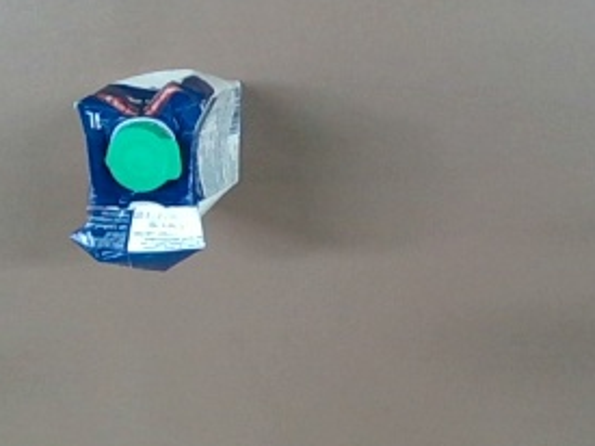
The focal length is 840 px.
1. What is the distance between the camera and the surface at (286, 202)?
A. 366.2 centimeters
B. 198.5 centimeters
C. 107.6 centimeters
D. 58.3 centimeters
D. 58.3 centimeters
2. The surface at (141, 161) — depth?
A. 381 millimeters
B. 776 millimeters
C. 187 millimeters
A. 381 millimeters
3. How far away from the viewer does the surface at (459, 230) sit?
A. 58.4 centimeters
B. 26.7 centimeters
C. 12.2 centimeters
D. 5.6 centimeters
A. 58.4 centimeters
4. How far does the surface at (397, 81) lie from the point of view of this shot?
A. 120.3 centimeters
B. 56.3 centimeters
B. 56.3 centimeters
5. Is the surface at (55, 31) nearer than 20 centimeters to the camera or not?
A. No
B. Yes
A. No
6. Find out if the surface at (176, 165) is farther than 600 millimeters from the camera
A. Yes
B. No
B. No
